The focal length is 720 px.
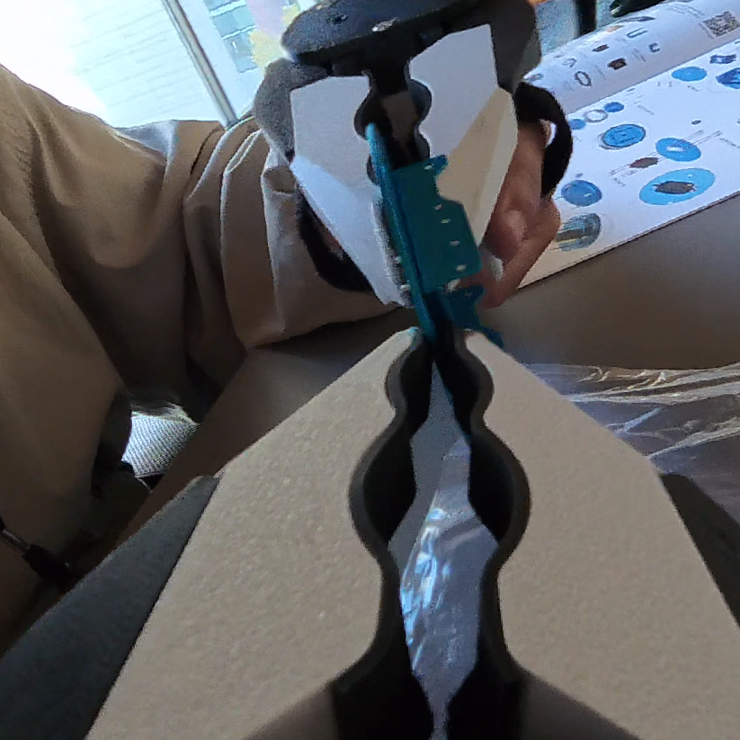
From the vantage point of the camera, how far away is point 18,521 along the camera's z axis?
1.250ft

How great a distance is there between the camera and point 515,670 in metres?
0.067

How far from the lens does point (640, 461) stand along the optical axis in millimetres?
94

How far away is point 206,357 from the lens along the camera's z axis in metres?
0.516

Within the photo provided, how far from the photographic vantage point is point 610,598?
0.074 m

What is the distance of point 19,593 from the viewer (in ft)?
1.223

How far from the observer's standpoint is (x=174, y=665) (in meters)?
0.072

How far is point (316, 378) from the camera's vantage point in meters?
0.389
